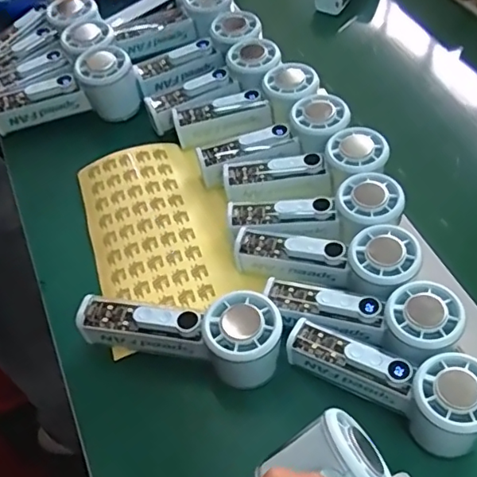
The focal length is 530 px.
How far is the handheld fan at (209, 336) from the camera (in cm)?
41.2
